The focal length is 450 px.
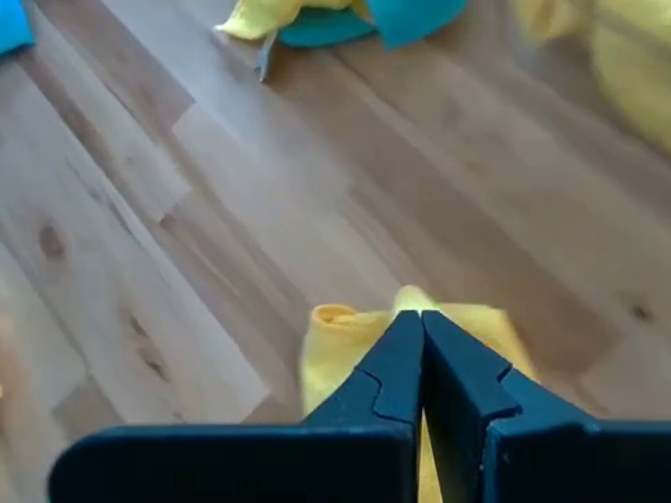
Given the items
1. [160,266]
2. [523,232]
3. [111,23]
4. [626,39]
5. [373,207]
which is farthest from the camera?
[111,23]

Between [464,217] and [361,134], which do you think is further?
[361,134]

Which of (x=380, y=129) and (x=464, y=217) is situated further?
(x=380, y=129)

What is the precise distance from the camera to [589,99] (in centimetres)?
24.6

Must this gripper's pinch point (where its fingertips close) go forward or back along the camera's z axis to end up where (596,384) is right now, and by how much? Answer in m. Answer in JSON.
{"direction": "forward", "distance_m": 0.112}

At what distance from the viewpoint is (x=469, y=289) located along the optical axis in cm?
25.0

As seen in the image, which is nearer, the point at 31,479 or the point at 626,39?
the point at 626,39

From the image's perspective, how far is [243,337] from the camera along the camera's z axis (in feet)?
0.96

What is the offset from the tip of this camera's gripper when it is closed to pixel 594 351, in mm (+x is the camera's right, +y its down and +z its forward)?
(113, 33, 115)

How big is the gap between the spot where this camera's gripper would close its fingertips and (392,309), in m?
0.15

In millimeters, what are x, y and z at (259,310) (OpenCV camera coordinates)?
(-47, 37, 291)

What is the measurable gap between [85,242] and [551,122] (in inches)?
12.93

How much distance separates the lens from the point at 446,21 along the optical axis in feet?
0.87

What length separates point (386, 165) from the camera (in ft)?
0.92

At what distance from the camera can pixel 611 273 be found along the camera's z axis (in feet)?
0.74

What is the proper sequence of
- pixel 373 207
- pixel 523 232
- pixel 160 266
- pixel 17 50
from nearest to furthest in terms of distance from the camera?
pixel 523 232, pixel 373 207, pixel 160 266, pixel 17 50

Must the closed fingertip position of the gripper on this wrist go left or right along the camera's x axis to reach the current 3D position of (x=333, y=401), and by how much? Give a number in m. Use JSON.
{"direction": "left", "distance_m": 0.022}

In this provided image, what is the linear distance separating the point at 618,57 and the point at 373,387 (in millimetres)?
226

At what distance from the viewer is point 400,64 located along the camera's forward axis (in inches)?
11.44

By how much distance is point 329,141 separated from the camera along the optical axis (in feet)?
0.98

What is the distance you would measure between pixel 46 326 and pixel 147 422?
11.1cm

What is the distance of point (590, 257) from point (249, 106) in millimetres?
241

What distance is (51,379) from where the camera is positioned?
0.34 metres

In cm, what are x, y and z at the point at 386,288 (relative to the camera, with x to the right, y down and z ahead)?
(3.1, 2.2, 26.6)

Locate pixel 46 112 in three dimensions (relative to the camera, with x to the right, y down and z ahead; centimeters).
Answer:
(-23.1, -11.2, 38.8)

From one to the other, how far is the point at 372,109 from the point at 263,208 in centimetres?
9.6

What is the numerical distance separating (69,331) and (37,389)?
0.04 meters
